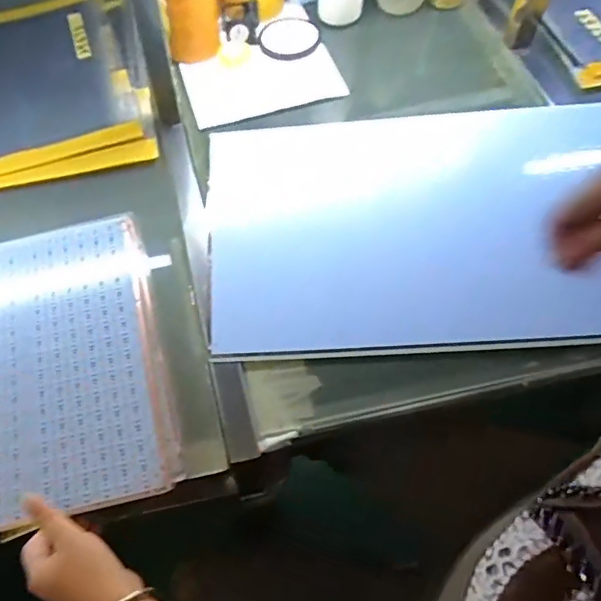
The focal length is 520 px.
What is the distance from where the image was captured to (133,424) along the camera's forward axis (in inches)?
19.16

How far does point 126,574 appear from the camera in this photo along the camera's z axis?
38.6 cm

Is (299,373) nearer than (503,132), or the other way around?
(299,373)

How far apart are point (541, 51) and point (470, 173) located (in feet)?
0.613

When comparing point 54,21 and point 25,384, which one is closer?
point 25,384

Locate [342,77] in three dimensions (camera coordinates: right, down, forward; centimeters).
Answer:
(5.2, -30.6, 79.0)

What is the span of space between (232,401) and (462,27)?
71.1 centimetres

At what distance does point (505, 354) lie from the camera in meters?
0.556

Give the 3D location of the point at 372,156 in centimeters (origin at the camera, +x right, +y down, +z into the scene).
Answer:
(9.9, -20.3, 81.2)

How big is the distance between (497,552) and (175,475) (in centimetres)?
28.7

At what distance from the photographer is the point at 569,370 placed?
0.554 m

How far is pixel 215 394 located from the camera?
516mm

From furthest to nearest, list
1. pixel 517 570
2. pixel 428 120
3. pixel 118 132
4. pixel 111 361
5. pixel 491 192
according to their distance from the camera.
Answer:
pixel 491 192, pixel 428 120, pixel 118 132, pixel 111 361, pixel 517 570

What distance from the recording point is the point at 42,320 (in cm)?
54.9

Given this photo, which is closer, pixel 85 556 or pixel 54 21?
pixel 85 556

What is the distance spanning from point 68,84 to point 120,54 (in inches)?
3.58

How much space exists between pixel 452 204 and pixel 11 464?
742 mm

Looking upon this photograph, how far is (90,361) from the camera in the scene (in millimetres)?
523

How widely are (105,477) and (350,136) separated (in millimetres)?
561

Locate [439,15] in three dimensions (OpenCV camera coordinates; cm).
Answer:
(20.7, -43.6, 91.2)

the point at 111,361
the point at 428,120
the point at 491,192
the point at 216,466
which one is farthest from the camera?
the point at 491,192

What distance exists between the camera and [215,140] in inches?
29.26

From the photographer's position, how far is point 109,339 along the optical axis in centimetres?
53.7
